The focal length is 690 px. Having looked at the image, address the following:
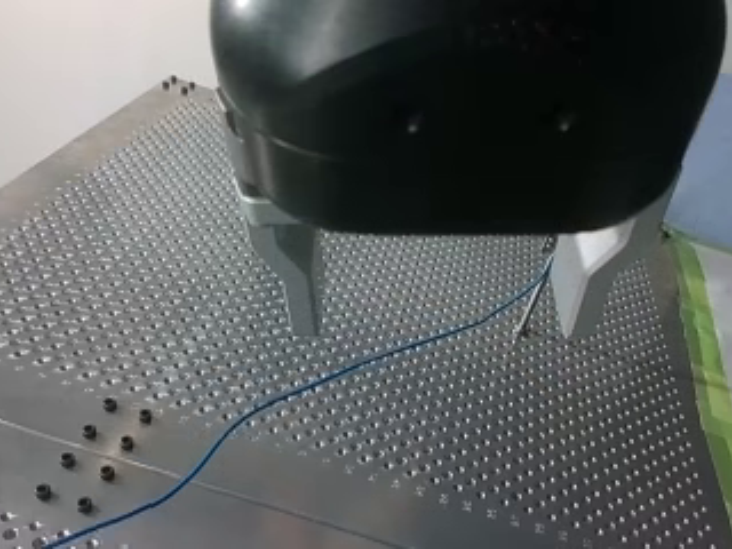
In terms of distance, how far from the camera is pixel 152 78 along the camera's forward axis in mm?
1659

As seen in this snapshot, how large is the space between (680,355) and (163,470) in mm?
587

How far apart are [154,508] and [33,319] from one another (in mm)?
230

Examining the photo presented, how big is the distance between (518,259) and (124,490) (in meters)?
0.570

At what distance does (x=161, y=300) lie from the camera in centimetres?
67.9

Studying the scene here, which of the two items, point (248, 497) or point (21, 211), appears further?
point (21, 211)

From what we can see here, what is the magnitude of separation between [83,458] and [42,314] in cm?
17.2

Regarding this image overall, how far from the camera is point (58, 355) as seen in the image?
593 millimetres

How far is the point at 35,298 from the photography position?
644 mm

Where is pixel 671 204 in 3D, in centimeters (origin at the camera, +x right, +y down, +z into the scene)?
(55.2, -12.6, 124.8)

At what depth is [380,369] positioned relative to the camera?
2.185ft

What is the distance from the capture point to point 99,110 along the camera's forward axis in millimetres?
1737

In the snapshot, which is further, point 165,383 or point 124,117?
point 124,117

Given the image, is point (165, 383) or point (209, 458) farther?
point (165, 383)

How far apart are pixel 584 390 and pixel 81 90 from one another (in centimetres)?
147.2

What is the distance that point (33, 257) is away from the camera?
2.270 feet

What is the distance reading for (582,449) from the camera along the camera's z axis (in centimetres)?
63.2

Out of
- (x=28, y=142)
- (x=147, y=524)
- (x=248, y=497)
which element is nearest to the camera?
(x=147, y=524)

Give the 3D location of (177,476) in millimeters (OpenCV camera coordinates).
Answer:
(-140, 151, 518)

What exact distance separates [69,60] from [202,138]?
0.901 meters

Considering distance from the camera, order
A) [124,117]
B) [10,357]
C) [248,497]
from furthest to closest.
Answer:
[124,117] > [10,357] > [248,497]

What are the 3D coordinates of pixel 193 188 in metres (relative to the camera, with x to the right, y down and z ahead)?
(-0.212, -0.105, 0.865)

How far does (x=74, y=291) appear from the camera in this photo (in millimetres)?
663
